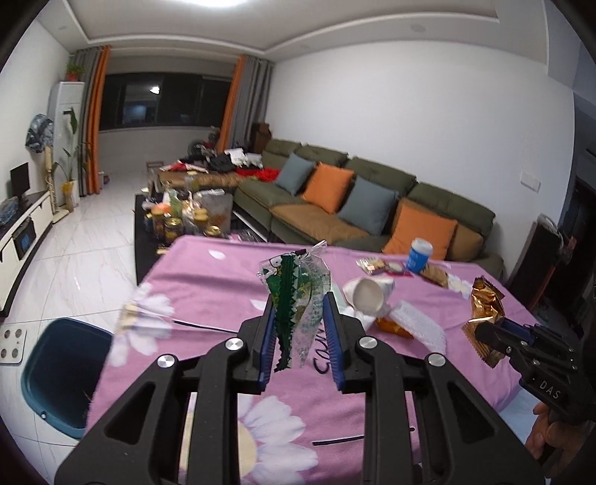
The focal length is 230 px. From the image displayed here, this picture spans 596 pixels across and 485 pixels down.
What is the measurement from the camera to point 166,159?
13.336ft

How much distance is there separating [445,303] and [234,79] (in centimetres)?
416.1

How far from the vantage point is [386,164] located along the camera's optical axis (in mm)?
1991

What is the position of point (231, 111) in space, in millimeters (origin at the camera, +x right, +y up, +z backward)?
(-1135, 2155, -3241)

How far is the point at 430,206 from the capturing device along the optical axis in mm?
1492

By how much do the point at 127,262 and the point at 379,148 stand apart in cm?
244.7

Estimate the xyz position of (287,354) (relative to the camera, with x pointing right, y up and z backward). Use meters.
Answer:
(-0.006, -0.058, -0.107)

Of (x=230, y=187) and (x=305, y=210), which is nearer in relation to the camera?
(x=305, y=210)

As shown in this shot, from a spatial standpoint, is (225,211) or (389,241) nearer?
(225,211)

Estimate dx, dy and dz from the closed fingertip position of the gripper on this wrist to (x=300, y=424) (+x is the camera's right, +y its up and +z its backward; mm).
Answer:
(0, -149, -46)

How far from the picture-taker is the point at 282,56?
9.375 ft

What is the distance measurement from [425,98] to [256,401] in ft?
7.539

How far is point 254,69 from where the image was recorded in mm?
3052

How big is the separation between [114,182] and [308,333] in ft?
15.355

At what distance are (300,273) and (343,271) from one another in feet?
1.228

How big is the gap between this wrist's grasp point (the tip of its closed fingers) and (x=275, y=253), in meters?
0.349

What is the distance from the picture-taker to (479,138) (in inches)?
48.94

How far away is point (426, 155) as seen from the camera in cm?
165.7

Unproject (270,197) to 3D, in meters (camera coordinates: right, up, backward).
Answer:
(-0.264, 0.387, -2.004)

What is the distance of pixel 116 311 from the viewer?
971 mm

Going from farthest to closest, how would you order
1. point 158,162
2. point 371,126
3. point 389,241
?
1. point 158,162
2. point 371,126
3. point 389,241

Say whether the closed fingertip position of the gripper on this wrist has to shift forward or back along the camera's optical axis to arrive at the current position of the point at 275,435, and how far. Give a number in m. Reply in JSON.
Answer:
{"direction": "forward", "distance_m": 0.030}

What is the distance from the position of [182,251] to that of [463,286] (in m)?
0.690

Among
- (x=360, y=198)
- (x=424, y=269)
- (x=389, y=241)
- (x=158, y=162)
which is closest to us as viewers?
(x=424, y=269)

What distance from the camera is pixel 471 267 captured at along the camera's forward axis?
631 millimetres

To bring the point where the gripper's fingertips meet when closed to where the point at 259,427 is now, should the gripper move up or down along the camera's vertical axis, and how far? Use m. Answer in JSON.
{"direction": "down", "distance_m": 0.146}
